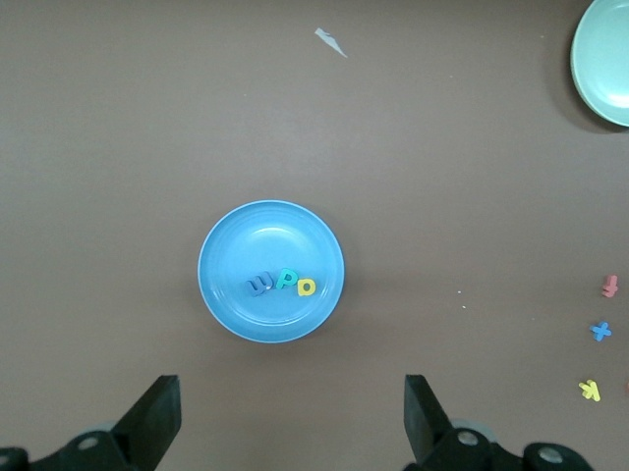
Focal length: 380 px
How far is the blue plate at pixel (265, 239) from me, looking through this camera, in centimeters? The depth is 53.1 centimeters.
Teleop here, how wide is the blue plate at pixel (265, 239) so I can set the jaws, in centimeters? It's about 19.7 centimeters across.
